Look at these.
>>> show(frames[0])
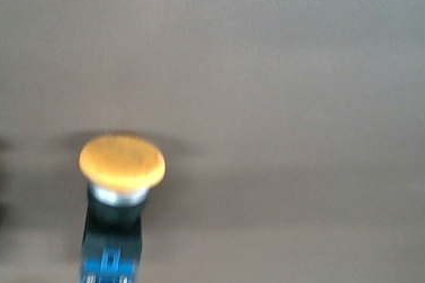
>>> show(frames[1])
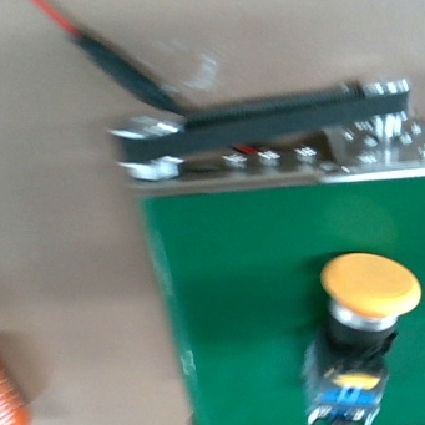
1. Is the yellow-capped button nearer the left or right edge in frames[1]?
Right
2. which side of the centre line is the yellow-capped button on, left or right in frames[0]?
Left
